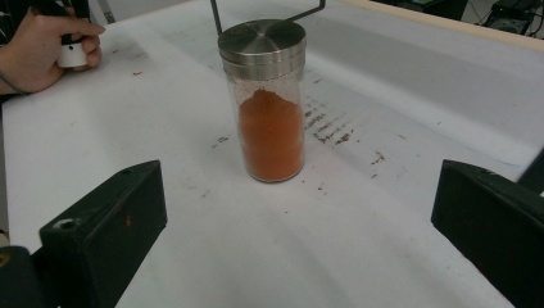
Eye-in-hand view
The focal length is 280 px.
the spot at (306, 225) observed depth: 7 inches
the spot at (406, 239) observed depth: 7 inches
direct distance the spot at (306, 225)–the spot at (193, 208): 3 inches
